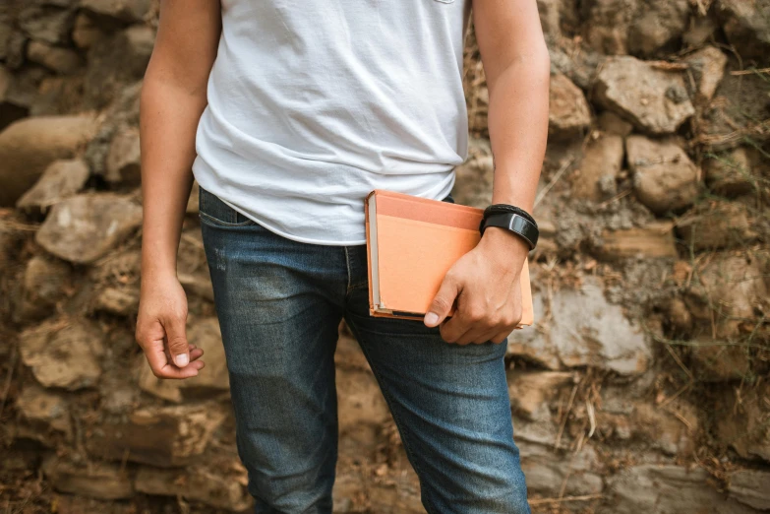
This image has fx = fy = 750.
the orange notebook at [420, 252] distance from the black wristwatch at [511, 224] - 4.4 inches
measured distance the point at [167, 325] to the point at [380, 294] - 12.2 inches
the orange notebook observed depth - 34.8 inches
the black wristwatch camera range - 34.3 inches
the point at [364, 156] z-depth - 36.1 inches
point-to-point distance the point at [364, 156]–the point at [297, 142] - 3.4 inches
